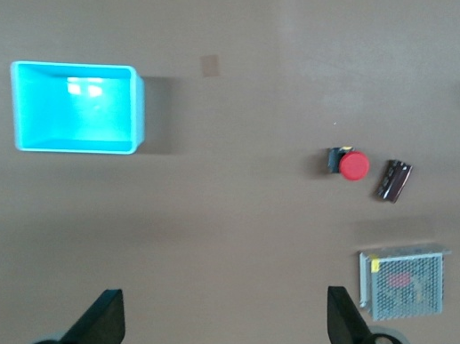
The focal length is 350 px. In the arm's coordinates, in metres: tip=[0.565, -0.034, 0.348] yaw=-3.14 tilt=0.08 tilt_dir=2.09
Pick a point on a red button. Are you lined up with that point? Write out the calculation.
Red button: at (354, 164)
Spot straight below the gripper: (232, 170)
Gap right in the picture ≈ 0.157 m
Gap up in the picture ≈ 0.018 m
Picture right, in the arm's axes = (cos(yaw), sin(yaw)) = (cos(-3.14), sin(-3.14)) = (-1.000, -0.002)
Picture up, in the arm's axes = (-sin(yaw), cos(yaw)) = (0.002, -1.000)
Move = gap right × picture right + gap up × picture up = 0.157 × (-1.000, -0.002) + 0.018 × (0.002, -1.000) = (-0.157, -0.018) m
New position = tip + move = (0.565, -0.034) + (-0.157, -0.018) = (0.408, -0.052) m
Distance to move = √((-0.157)² + (-0.018)²) = 0.158 m
Lined up (within 0.02 m)? 0.158 ≥ 0.02, so no
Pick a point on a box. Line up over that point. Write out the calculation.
Box: at (71, 108)
Spot straight below the gripper: (232, 170)
Gap right in the picture ≈ -0.228 m
Gap up in the picture ≈ 0.095 m
Picture right, in the arm's axes = (cos(yaw), sin(yaw)) = (cos(-3.14), sin(-3.14)) = (-1.000, -0.002)
Picture up, in the arm's axes = (-sin(yaw), cos(yaw)) = (0.002, -1.000)
Move = gap right × picture right + gap up × picture up = -0.228 × (-1.000, -0.002) + 0.095 × (0.002, -1.000) = (0.228, -0.095) m
New position = tip + move = (0.565, -0.034) + (0.228, -0.095) = (0.793, -0.129) m
Distance to move = √(0.228² + (-0.095)²) = 0.247 m
Already lined up (within 0.02 m)? 0.247 ≥ 0.02, so no
